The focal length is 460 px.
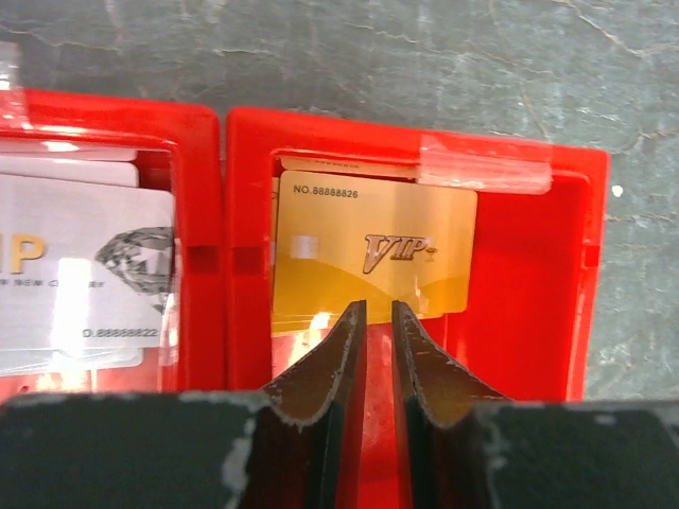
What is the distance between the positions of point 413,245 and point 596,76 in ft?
0.484

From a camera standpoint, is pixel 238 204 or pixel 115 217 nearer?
pixel 238 204

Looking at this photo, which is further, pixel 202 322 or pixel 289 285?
pixel 289 285

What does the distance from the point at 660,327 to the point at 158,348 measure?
0.941 feet

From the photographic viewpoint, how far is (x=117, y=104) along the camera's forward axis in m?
0.100

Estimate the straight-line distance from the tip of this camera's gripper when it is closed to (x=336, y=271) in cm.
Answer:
3.5

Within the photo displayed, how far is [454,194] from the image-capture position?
186mm

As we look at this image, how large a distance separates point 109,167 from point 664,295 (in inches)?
12.01

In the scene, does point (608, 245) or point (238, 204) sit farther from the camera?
point (608, 245)

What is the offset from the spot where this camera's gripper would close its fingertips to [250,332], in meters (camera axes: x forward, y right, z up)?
(-0.036, -0.034, 0.000)

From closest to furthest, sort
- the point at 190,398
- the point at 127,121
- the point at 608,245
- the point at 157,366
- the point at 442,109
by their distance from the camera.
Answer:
the point at 190,398, the point at 127,121, the point at 157,366, the point at 442,109, the point at 608,245

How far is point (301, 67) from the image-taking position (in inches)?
7.34

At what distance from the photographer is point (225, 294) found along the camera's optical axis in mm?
111

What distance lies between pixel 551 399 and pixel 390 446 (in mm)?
89

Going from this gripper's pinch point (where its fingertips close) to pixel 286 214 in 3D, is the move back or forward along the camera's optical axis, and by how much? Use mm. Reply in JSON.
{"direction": "forward", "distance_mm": 20}

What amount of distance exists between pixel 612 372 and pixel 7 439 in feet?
0.992

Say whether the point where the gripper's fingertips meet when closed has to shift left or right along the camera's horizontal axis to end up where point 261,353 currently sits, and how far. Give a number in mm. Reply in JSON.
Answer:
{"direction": "left", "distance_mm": 32}

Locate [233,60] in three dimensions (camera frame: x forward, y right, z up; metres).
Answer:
(0.179, -0.040, 0.073)

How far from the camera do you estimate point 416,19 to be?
198mm

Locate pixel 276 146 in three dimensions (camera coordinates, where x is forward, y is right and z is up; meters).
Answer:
(0.108, -0.014, 0.025)

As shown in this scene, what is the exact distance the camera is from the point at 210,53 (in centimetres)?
17.6

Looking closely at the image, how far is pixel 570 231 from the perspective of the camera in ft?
0.478

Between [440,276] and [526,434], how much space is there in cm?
16.4

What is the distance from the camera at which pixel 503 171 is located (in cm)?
12.7

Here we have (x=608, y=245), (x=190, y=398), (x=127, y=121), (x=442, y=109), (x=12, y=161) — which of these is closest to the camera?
(x=190, y=398)

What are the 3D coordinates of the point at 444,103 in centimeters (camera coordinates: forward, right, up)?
(20.7, 4.8, 6.9)

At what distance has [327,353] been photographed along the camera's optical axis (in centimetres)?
10.1
